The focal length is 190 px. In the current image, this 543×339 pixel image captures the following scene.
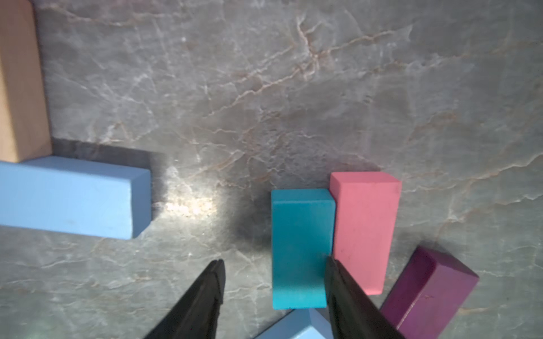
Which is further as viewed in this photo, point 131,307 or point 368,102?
point 131,307

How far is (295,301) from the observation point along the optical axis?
10.1 centimetres

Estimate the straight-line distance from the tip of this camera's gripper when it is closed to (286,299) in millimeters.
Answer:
18

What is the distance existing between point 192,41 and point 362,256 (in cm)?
12.3

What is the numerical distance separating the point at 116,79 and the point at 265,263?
115mm

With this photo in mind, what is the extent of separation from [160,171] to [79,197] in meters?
0.03

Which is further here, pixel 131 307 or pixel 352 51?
pixel 131 307

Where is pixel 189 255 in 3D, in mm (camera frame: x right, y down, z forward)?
(-48, 48, 109)

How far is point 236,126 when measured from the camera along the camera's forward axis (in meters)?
0.09

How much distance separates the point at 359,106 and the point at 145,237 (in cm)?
12.9

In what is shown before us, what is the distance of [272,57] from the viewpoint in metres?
0.08

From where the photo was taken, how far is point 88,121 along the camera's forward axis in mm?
88

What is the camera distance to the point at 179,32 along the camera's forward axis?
8.1cm

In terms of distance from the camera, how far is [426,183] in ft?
0.34

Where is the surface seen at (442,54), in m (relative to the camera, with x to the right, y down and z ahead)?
(0.078, -0.047, 0.087)

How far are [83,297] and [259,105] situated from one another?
5.86 inches

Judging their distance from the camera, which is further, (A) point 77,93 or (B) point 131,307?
(B) point 131,307

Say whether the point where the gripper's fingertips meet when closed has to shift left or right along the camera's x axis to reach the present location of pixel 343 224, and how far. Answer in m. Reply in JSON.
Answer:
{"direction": "right", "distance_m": 0.034}

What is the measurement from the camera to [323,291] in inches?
3.92

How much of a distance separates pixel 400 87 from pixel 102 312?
0.20m

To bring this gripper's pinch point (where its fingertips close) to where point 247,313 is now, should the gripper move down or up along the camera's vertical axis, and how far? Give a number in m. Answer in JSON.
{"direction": "down", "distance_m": 0.038}

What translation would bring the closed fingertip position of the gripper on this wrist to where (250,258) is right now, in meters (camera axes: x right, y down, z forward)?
(-0.013, 0.000, 0.016)

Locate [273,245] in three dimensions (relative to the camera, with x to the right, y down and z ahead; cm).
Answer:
(0.1, 3.6, 9.3)

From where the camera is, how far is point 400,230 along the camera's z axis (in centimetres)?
11.0

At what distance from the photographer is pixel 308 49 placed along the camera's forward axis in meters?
0.08
